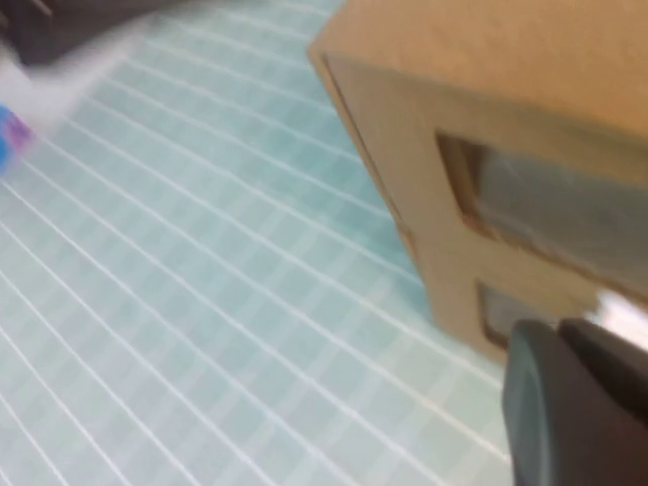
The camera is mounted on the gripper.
### Straight-line distance, the surface at column 164, row 201 to the surface at column 33, row 359 in mm?
207

### Give me the depth of the surface at column 33, row 359. I need it in mm.
618

### Need depth of the surface at column 164, row 201 from the camera. I need it in mm.
670

### I'm wondering how far the surface at column 117, row 199 is from the surface at column 249, row 433. I need it in mm.
339

### Please tell me the depth of the surface at column 249, row 433 as seen from the camera. I need it in mm.
494

